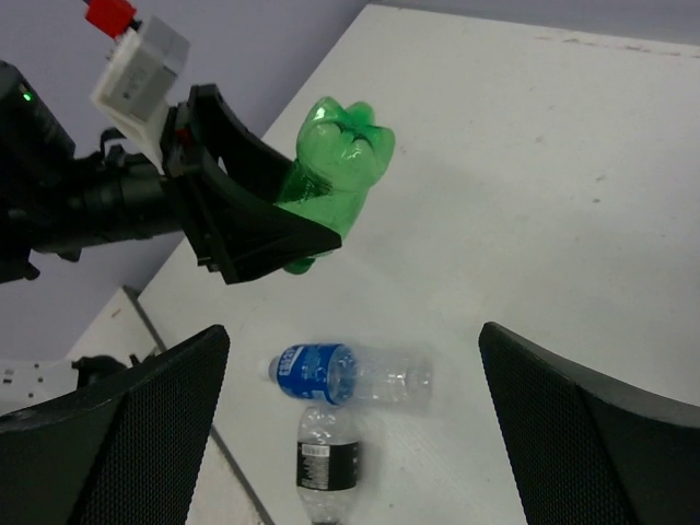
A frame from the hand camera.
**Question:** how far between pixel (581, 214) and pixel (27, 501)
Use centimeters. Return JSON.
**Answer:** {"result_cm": 48.6}

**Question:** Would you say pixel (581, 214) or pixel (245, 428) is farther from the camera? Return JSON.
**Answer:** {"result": "pixel (245, 428)"}

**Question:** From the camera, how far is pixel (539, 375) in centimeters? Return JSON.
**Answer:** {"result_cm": 10.0}

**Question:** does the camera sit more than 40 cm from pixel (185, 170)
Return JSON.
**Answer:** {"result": false}

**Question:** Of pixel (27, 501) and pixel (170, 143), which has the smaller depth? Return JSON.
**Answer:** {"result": "pixel (27, 501)"}

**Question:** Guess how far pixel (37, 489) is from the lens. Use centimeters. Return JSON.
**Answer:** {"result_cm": 6.1}

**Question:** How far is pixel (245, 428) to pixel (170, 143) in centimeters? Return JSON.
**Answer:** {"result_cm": 41.0}

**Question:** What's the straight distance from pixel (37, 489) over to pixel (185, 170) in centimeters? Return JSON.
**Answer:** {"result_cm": 20.5}

